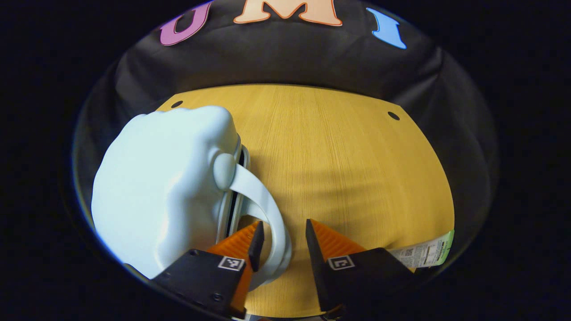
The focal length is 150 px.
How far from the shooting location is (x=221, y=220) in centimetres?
12.4

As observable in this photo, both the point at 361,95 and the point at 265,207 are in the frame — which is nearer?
the point at 265,207

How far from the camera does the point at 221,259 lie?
61mm

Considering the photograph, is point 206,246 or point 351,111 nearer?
point 206,246

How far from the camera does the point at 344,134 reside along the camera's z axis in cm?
30.8

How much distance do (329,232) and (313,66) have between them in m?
0.55

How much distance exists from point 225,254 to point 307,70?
0.58 meters

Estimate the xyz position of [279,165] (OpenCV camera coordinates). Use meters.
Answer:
(-0.011, 0.004, 0.252)

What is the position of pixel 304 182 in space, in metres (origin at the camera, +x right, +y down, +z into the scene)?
(0.032, 0.036, 0.234)

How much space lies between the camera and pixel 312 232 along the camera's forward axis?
11.6 centimetres

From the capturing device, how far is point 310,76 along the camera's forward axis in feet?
1.43

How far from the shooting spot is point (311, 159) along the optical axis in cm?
26.1

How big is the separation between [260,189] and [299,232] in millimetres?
106

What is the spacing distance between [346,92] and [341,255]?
578 mm

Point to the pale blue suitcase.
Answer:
[160, 187]

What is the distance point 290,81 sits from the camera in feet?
1.51

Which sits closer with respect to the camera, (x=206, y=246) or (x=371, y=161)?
(x=206, y=246)

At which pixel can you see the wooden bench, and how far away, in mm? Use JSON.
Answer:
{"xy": [348, 169], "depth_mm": 251}

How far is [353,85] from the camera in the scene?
0.45 metres
